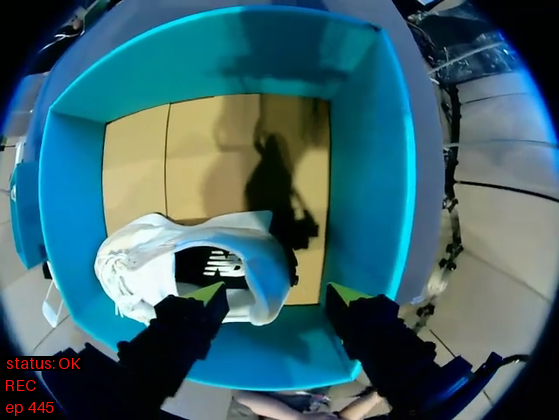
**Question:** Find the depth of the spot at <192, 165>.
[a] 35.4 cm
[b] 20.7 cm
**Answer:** [b] 20.7 cm

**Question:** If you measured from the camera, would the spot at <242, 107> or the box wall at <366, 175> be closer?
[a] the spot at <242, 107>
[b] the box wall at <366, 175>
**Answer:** [b] the box wall at <366, 175>

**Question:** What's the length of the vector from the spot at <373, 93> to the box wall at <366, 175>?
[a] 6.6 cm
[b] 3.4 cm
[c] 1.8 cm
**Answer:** [a] 6.6 cm

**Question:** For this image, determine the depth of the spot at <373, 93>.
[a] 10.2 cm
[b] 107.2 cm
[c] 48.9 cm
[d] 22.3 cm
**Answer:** [a] 10.2 cm

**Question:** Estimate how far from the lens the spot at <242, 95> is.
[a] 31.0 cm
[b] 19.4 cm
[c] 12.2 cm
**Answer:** [b] 19.4 cm

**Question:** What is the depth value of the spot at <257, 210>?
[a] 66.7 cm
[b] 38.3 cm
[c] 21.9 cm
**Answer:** [c] 21.9 cm

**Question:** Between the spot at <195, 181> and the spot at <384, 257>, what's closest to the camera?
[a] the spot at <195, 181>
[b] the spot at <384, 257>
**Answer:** [b] the spot at <384, 257>

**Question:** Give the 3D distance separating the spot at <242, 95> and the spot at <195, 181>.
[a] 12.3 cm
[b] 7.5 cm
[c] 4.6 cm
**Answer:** [a] 12.3 cm

